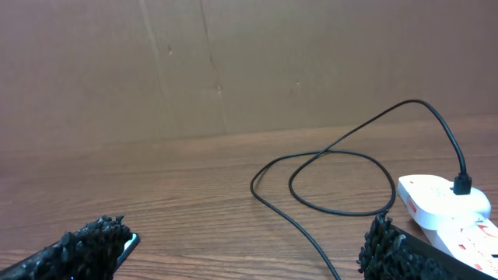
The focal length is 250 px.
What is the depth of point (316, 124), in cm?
61.5
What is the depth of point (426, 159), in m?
0.42
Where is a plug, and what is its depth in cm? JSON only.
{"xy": [462, 185], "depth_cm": 26.1}
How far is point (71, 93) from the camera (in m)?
0.69
